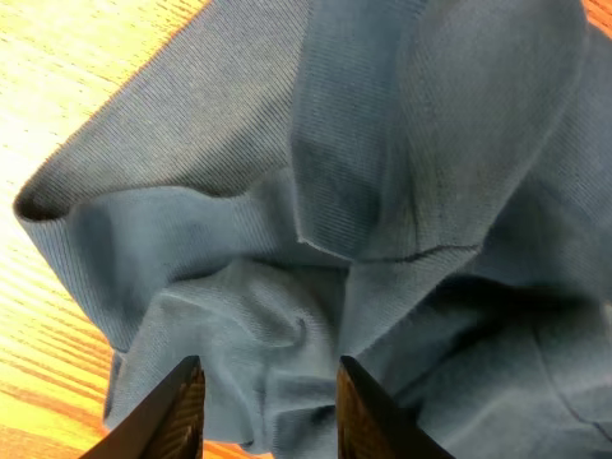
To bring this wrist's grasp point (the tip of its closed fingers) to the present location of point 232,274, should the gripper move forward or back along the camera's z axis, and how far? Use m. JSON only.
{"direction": "forward", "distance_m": 0.074}

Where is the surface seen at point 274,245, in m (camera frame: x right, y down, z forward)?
(-0.013, 0.006, 0.169)

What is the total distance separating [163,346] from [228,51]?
124 millimetres

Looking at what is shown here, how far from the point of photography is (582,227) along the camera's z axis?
17.5 centimetres

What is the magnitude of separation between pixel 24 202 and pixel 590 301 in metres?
0.237

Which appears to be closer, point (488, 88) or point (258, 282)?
point (488, 88)

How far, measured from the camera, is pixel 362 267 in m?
0.168

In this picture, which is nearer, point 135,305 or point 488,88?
point 488,88

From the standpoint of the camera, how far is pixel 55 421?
216 mm

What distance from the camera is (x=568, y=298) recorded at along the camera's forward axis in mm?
189

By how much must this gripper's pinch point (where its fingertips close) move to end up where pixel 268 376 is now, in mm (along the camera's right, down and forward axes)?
(-9, 35, 99)

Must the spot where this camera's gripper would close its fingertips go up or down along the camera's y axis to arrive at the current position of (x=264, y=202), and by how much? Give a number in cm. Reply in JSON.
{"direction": "up", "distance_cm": 4.5}

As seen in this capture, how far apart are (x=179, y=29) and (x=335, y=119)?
60 mm

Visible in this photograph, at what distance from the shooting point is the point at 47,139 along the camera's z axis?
146mm

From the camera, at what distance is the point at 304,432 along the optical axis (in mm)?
211

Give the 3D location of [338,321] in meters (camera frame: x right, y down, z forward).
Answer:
(0.013, 0.039, 0.176)

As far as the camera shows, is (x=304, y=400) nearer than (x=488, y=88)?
No

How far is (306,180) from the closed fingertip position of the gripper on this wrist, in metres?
0.080

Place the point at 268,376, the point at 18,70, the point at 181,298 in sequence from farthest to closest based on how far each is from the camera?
1. the point at 268,376
2. the point at 181,298
3. the point at 18,70

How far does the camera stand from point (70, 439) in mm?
224

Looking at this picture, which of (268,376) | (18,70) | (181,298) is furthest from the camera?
(268,376)

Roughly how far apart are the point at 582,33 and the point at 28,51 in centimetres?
18.1

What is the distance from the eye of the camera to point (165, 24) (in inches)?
5.20

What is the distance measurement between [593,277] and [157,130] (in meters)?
0.189

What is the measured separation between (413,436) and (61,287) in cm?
17.0

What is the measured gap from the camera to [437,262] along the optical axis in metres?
0.157

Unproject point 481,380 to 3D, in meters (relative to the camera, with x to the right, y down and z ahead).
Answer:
(0.077, 0.067, 0.189)
